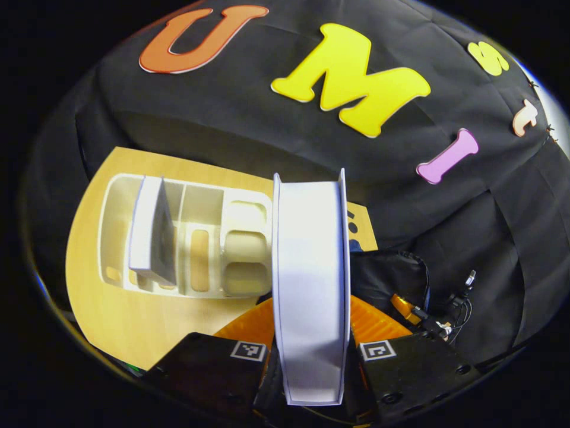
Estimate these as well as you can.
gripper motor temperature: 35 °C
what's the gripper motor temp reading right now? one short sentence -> The gripper motor is at 35 °C.
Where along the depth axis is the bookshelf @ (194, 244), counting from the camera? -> About 45.9 cm.
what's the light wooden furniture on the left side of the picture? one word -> Table
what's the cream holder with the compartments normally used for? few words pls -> organizing and storing items
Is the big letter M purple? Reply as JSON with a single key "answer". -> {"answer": "no"}
